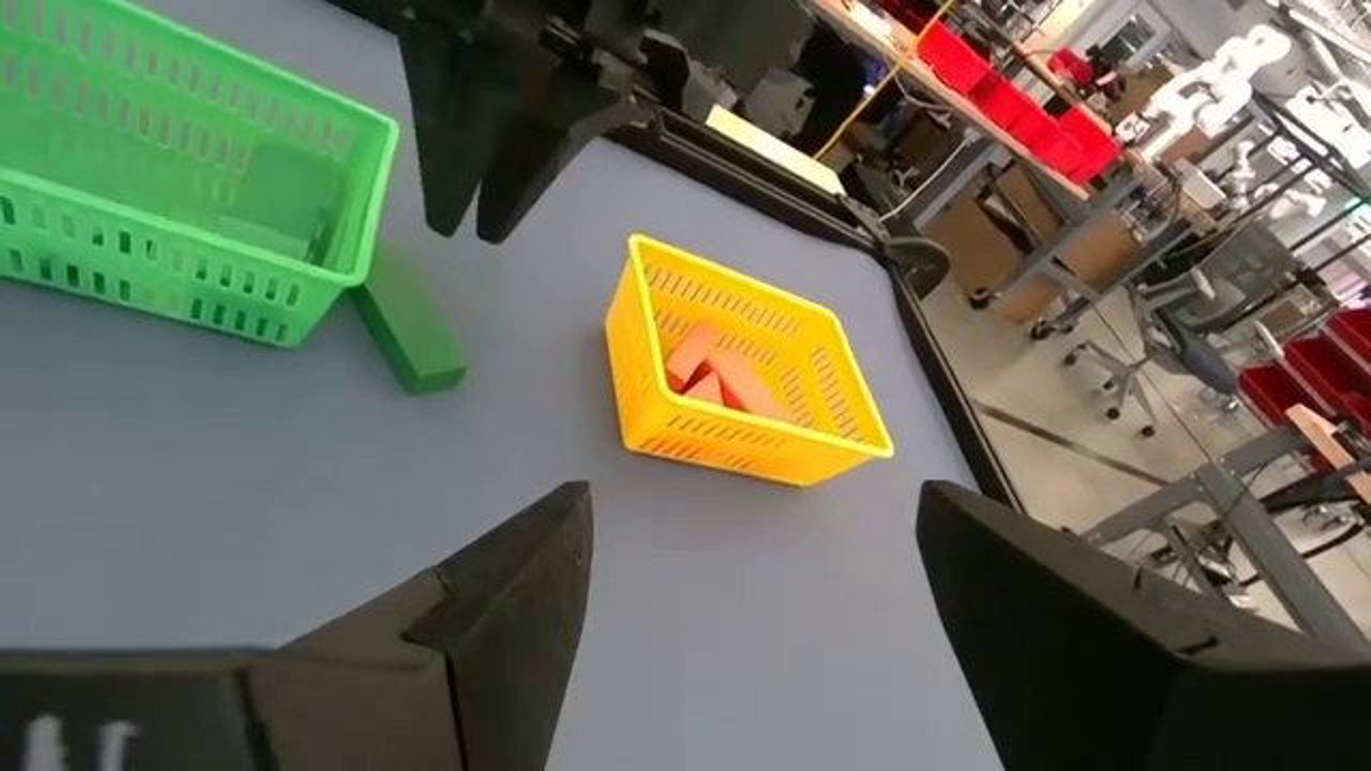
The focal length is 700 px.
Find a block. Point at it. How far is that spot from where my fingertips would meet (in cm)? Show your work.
Where the fingertips would meet: pixel (753, 509), depth ≈ 10.9 cm
Block: pixel (397, 311), depth ≈ 29.5 cm
Forward = object depth - fingertip depth = 29.5 - 10.9 = 18.6 cm
Right of the fingertips ≈ -13.4 cm
Down from the fingertips ≈ -5.2 cm
Distance = √(forward² + right² + down²) = √(18.6² + (-13.4)² + (-5.2)²) = 23.5 cm
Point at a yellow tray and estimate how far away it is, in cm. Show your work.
Pixel: (678, 290)
Opposite edges: (606, 333), (879, 414)
Size in the image = √((879 - 606)² + (414 - 333)²) = 285 px
Physical size ≈ 15.5 cm
Depth = focal length · physical size / size in the image = 700 · 15.5 / 285 = 38.1 cm
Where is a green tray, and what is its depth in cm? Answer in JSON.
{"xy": [198, 170], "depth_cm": 28.2}
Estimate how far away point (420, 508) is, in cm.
26.1
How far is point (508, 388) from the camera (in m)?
0.322
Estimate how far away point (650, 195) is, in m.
0.513
